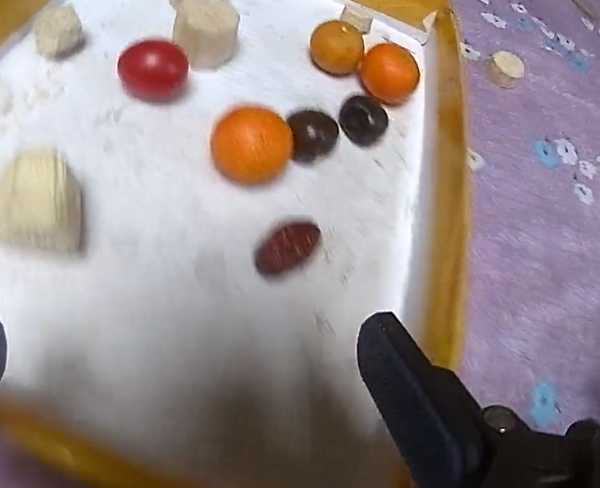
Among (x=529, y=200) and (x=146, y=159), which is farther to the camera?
(x=529, y=200)

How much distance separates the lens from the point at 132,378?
15.1 cm

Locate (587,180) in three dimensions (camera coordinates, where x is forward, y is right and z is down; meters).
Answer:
(0.298, 0.212, -0.036)

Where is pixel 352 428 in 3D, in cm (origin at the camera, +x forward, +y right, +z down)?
(17.0, 2.2, 6.9)

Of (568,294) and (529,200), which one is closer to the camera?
(568,294)

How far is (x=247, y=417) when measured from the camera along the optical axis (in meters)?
0.159

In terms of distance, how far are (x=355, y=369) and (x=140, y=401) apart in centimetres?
8.1

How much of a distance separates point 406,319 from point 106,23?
21.5cm

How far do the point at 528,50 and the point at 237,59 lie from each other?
283 millimetres

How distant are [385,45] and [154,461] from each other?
23.1 cm

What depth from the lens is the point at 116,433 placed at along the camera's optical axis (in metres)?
0.141

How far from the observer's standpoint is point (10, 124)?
17.7 centimetres

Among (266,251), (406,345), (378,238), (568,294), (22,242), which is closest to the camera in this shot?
(406,345)

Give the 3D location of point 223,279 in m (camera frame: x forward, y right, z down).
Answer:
(0.181, -0.029, 0.014)

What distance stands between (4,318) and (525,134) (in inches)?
12.68

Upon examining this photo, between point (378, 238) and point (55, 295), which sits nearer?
point (55, 295)

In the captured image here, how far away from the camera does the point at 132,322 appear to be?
0.525 feet

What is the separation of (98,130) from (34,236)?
0.232 ft

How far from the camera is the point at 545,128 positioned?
31.2 cm

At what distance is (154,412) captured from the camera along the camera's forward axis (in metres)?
0.149

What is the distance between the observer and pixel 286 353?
175mm

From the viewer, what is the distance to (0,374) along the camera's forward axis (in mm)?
90

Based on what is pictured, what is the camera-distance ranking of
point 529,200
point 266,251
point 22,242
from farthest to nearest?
point 529,200 > point 266,251 > point 22,242
